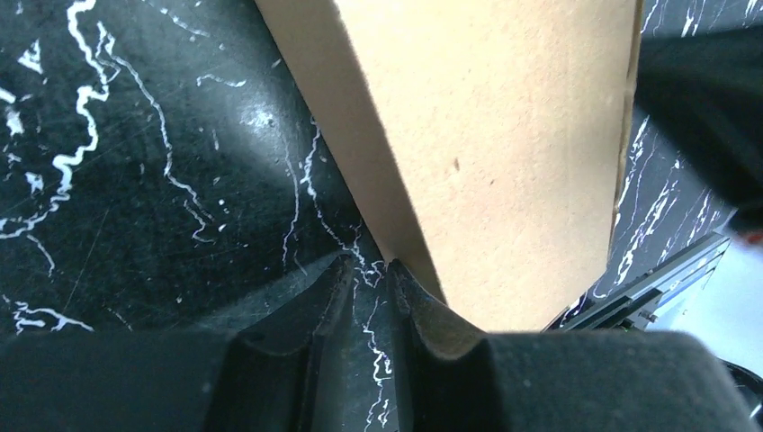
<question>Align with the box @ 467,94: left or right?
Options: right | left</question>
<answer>right</answer>
